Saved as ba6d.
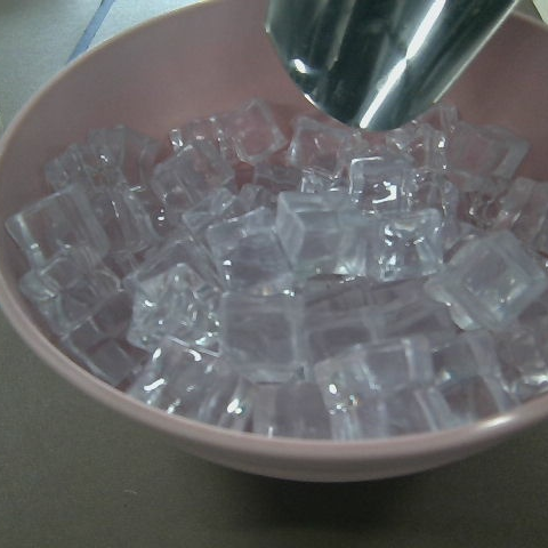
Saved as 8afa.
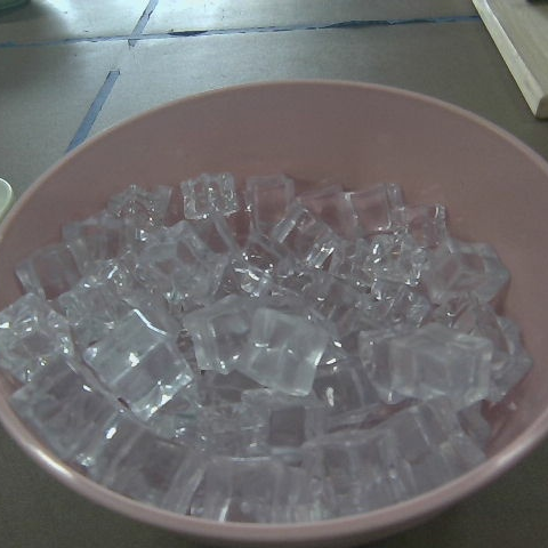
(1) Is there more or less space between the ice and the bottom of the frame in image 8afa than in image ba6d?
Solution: More
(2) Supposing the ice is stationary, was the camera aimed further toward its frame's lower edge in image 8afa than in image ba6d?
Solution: Yes
